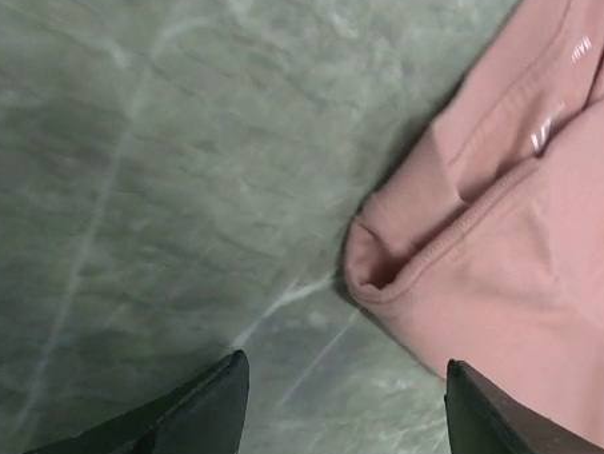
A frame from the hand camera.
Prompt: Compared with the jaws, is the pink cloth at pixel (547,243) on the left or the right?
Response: right

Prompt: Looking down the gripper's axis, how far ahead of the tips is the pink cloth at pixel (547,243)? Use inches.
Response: approximately 2.9 in

